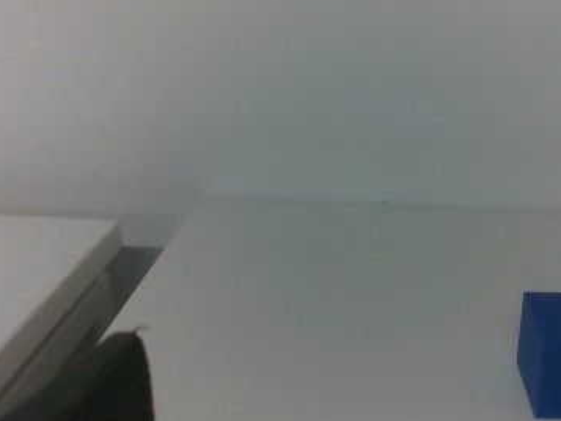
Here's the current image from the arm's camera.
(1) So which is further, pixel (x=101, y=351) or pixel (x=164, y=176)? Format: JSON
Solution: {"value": "pixel (x=164, y=176)"}
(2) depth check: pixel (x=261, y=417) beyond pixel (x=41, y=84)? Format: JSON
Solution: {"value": false}
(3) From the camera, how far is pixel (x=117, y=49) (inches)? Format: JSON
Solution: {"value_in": 24.7}
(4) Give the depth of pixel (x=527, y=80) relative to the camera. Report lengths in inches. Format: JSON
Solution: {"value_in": 22.8}
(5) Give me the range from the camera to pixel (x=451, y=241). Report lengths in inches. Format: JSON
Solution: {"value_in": 22.9}
